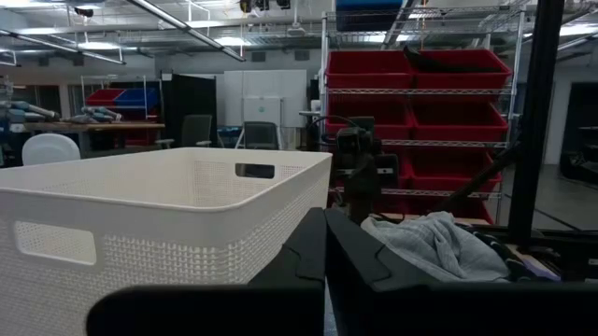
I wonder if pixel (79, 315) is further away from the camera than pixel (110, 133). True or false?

False.

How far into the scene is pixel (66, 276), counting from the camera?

22.6 centimetres.

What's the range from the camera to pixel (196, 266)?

18.9 centimetres.

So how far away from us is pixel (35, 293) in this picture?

24.0 centimetres.

